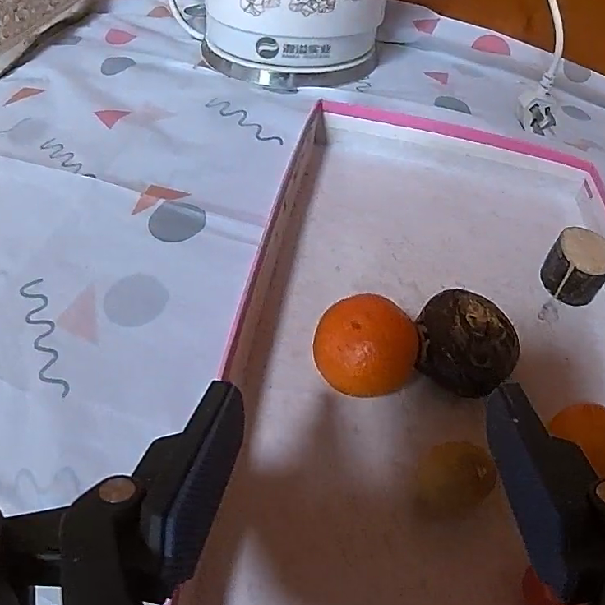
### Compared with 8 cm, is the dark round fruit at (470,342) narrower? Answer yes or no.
yes

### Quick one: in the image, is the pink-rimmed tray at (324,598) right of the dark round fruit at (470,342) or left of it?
left

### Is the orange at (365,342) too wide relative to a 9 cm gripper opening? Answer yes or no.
no

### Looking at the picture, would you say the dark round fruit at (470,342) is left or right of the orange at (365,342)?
right

